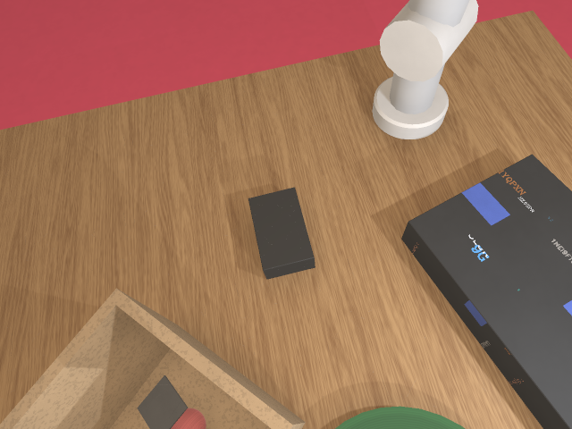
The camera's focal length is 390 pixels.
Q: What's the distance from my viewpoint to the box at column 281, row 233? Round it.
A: ~0.52 m.
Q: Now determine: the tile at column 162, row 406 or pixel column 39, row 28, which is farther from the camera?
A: Pixel column 39, row 28.
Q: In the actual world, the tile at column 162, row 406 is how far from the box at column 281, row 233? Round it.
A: ~0.24 m.
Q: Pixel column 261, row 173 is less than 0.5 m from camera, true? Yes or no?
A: No.
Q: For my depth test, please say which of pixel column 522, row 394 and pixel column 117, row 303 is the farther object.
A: Pixel column 522, row 394.
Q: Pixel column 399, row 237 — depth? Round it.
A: ~0.54 m.
